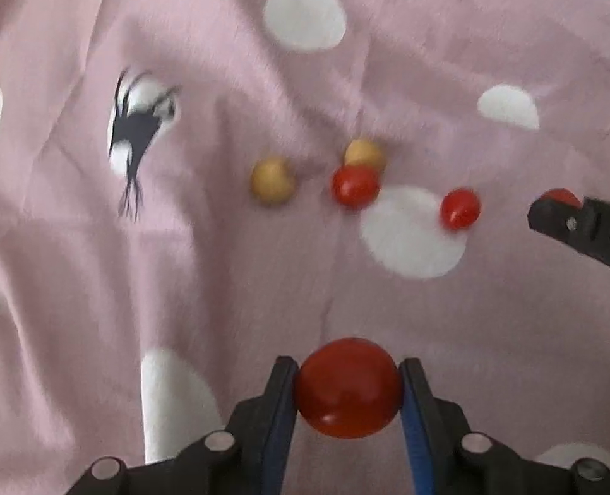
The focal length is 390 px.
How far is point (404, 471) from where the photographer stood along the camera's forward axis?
0.473ft

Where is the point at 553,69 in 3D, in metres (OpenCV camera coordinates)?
(0.213, -0.165, 0.266)

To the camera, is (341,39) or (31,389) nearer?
(31,389)

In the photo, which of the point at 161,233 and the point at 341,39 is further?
the point at 341,39

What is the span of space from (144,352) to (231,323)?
0.049 metres

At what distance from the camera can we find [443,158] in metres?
0.255

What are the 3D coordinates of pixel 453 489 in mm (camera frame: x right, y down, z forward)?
(28, 48, 62)

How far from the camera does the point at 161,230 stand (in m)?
0.181

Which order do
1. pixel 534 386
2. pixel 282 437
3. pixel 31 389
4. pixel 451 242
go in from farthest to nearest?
pixel 451 242 → pixel 534 386 → pixel 31 389 → pixel 282 437

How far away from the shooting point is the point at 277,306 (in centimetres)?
19.1

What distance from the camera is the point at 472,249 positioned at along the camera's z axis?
22.2 cm

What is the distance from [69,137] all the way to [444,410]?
283 millimetres

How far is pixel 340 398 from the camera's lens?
0.335ft

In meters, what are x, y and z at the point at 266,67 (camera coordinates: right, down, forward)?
(-0.027, -0.116, 0.230)

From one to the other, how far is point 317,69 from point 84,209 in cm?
18.1

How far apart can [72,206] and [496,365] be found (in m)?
0.266

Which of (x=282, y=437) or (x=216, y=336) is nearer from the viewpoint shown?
(x=282, y=437)

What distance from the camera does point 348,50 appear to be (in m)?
0.267

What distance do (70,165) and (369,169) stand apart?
20.2 centimetres

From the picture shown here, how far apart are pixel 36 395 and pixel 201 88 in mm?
207

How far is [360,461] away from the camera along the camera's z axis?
0.482 ft

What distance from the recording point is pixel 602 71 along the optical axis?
0.823 feet

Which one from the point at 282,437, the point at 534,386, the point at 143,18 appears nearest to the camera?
the point at 282,437
